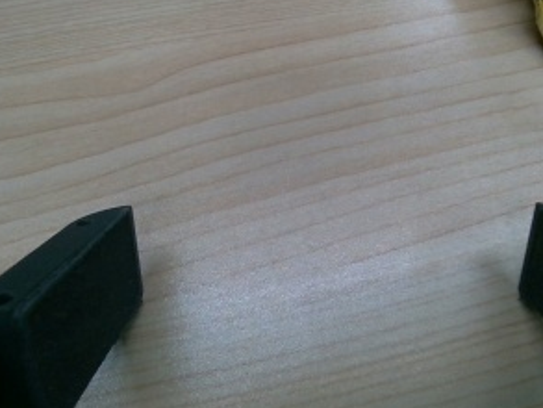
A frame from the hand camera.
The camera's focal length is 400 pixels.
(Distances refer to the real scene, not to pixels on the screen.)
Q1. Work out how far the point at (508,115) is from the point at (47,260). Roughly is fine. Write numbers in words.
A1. twelve centimetres

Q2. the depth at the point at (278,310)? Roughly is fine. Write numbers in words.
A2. ten centimetres

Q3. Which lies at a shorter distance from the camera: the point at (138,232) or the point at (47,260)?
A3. the point at (47,260)

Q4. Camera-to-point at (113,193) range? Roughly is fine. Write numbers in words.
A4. eleven centimetres

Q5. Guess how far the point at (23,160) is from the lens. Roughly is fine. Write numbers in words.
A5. twelve centimetres

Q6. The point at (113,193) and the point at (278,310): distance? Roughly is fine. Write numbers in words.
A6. six centimetres

